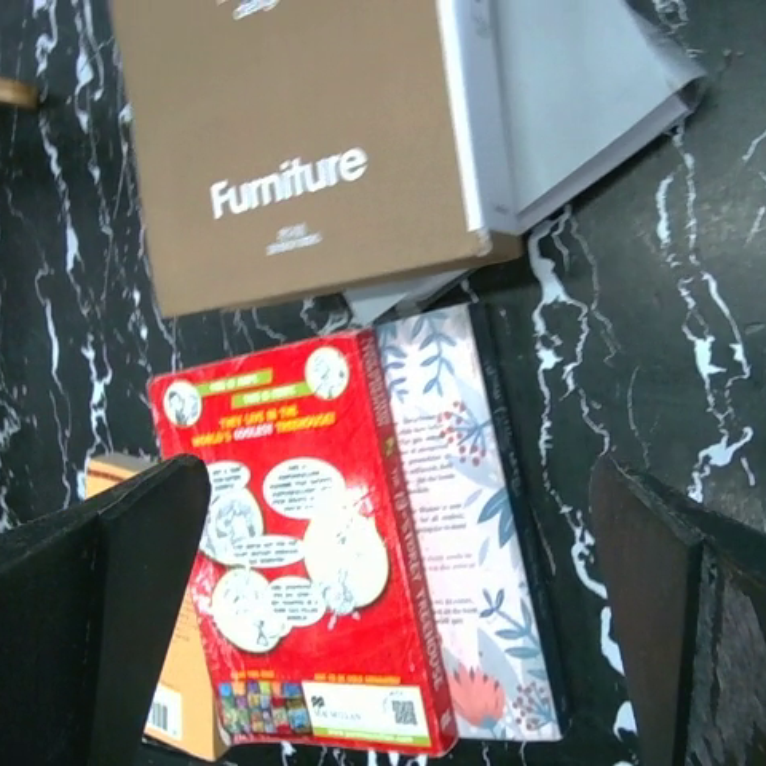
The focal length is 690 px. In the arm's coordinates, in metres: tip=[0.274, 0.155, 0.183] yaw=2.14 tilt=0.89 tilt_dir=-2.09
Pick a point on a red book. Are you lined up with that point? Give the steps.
Red book: at (308, 591)
Going straight down, the gripper lands at: (605, 392)
Offset right in the image ≈ -0.130 m
Offset up in the image ≈ -0.100 m
Image right, in the arm's axes = (cos(yaw), sin(yaw)) = (cos(2.14), sin(2.14)) = (-0.539, 0.842)
Image up, in the arm's axes = (-sin(yaw), cos(yaw)) = (-0.842, -0.539)
Move = offset right × image right + offset up × image up = -0.130 × (-0.539, 0.842) + (-0.100) × (-0.842, -0.539) = (0.154, -0.056) m
New position = tip + move = (0.274, 0.155) + (0.154, -0.056) = (0.428, 0.099) m
Distance to move = √(0.154² + (-0.056)²) = 0.164 m
Lined up (within 0.02 m)? 0.164 ≥ 0.02, so no
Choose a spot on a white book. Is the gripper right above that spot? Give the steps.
White book: at (600, 80)
Going straight down, the gripper lands at: (605, 392)
Offset right in the image ≈ 0.006 m
Offset up in the image ≈ 0.116 m
Image right, in the arm's axes = (cos(yaw), sin(yaw)) = (cos(2.14), sin(2.14)) = (-0.539, 0.842)
Image up, in the arm's axes = (-sin(yaw), cos(yaw)) = (-0.842, -0.539)
Move = offset right × image right + offset up × image up = 0.006 × (-0.539, 0.842) + 0.116 × (-0.842, -0.539) = (-0.101, -0.057) m
New position = tip + move = (0.274, 0.155) + (-0.101, -0.057) = (0.173, 0.098) m
Distance to move = √((-0.101)² + (-0.057)²) = 0.116 m
Lined up (within 0.02 m)? 0.116 ≥ 0.02, so no
